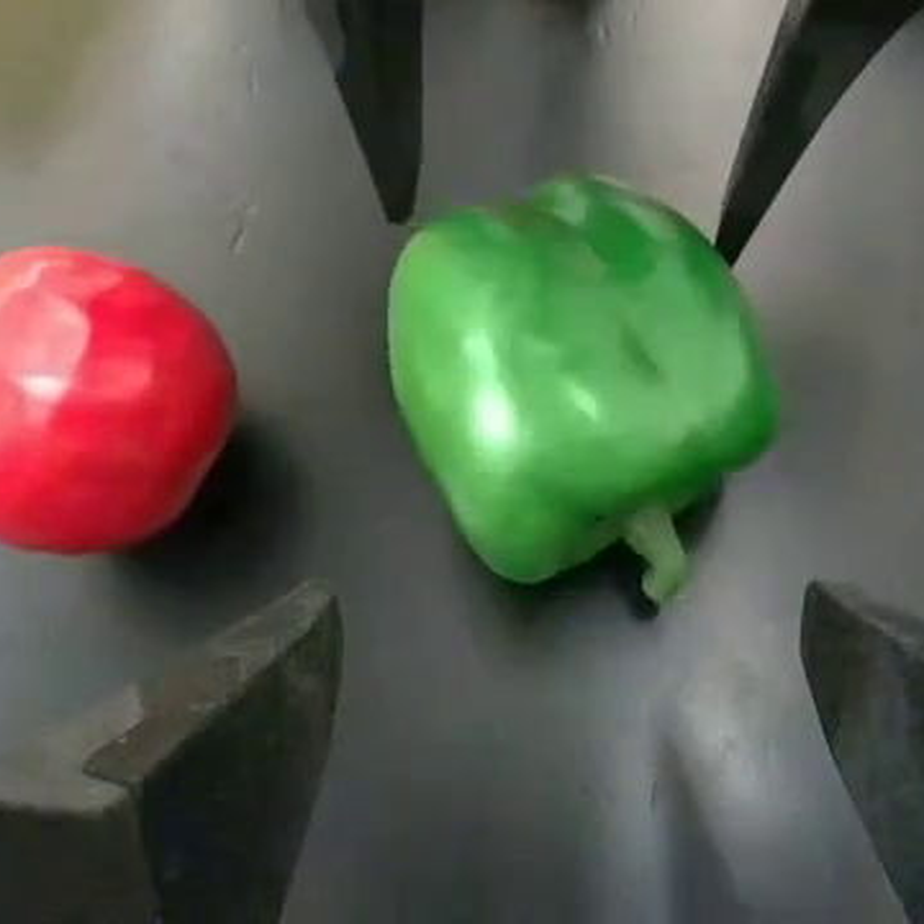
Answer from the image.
Operator: Viewed from the camera, which direction does the red fruit at (68, 427) move if it trades places with the pepper at (586, 396): right or left?
Robot: Right.
Operator: If the camera image were flipped horizontally, on which side of the red fruit at (68, 427) would the pepper at (586, 396) appear, left or right?
Robot: Left.
